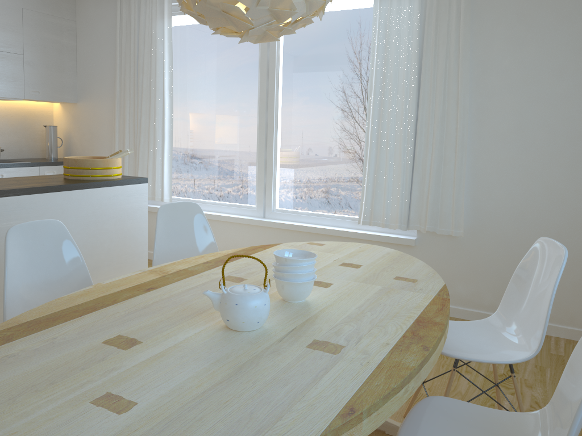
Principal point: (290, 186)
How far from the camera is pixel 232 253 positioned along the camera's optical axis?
235 cm

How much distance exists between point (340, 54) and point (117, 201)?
204 centimetres

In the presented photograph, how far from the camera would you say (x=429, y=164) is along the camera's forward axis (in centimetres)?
358

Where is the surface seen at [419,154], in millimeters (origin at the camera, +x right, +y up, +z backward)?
(923, 227, -3607)

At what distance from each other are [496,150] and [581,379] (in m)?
2.36

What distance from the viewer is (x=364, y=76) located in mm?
3940

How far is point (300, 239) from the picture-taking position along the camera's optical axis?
421cm

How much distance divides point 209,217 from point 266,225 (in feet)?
2.00

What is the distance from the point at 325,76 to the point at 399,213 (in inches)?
50.6

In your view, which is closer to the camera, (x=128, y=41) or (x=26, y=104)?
(x=128, y=41)

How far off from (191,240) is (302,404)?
183 cm

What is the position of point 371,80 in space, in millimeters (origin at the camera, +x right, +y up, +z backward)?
(612, 801, -3799)

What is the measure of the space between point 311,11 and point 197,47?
3.32 meters

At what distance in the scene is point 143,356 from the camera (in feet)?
4.10

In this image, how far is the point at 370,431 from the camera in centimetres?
107

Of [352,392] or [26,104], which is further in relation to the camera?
[26,104]

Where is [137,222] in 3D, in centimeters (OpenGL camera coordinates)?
(-108, -25, -354)

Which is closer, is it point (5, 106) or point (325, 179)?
point (325, 179)

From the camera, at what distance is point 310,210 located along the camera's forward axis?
4.25m

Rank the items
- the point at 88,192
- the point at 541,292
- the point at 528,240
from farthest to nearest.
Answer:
the point at 528,240
the point at 88,192
the point at 541,292

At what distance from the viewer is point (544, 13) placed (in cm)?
324

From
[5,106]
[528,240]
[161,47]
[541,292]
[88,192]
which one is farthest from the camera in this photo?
[5,106]

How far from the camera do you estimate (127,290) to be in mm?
1758
